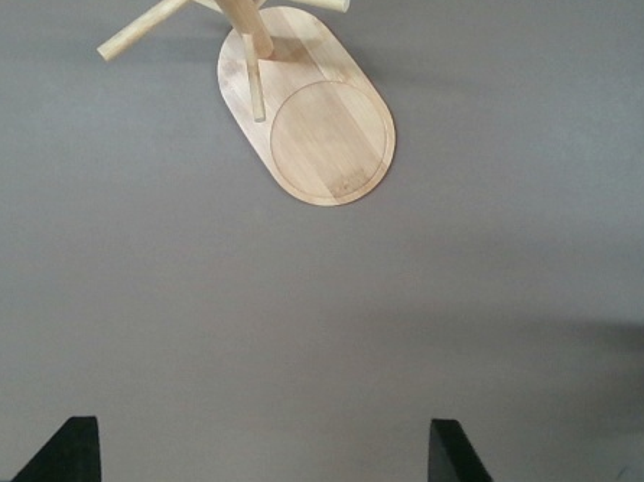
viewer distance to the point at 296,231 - 60.8 centimetres.
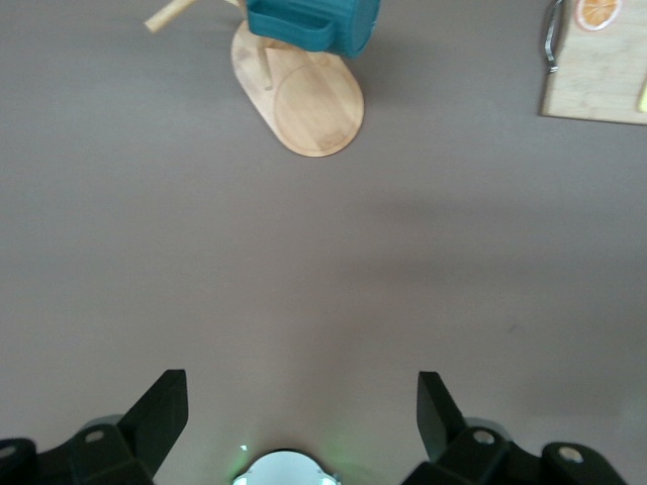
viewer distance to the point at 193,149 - 58.2 centimetres.
